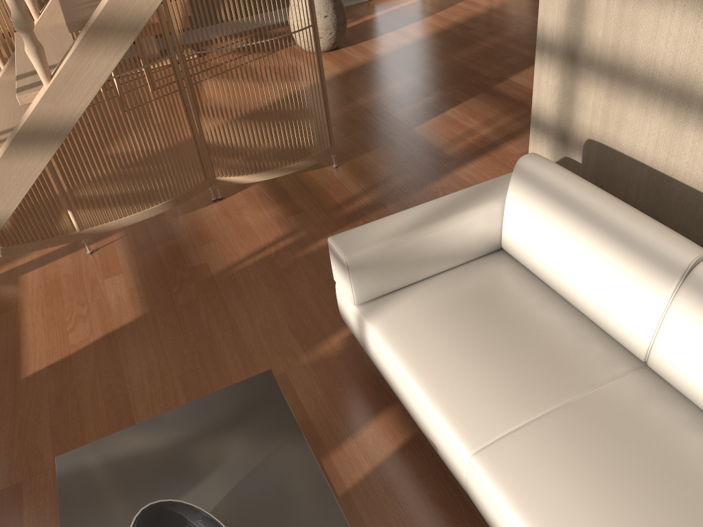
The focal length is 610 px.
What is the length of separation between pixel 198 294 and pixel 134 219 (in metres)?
0.70

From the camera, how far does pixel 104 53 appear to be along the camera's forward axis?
1815 mm

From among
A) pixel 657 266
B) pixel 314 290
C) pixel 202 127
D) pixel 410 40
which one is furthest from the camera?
pixel 410 40

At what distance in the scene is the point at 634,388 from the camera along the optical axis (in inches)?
66.7

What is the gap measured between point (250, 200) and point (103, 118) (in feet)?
3.02

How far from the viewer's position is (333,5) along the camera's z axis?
524cm

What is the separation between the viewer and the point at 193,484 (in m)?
1.72

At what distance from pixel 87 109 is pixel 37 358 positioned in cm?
118

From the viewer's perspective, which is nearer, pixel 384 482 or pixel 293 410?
pixel 384 482

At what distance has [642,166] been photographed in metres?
2.17

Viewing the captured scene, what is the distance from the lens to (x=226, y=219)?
3.41 metres

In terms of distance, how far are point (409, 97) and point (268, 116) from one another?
3.46 ft

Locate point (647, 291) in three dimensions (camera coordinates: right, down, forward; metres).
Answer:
(0.82, 0.08, 1.69)

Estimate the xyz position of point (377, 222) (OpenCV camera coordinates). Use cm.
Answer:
(9, -15, 217)

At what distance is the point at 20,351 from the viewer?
2.71 m

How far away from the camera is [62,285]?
3079mm

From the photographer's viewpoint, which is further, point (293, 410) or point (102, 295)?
point (102, 295)

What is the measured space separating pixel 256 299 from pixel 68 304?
3.08ft

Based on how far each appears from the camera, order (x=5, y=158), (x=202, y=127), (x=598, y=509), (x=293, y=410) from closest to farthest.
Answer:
(x=598, y=509) < (x=5, y=158) < (x=293, y=410) < (x=202, y=127)

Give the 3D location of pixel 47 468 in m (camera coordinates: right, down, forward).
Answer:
(-1.10, 0.74, 2.19)

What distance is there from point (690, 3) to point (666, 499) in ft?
4.58

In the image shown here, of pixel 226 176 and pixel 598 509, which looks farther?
pixel 226 176

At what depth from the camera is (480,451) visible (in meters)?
1.61
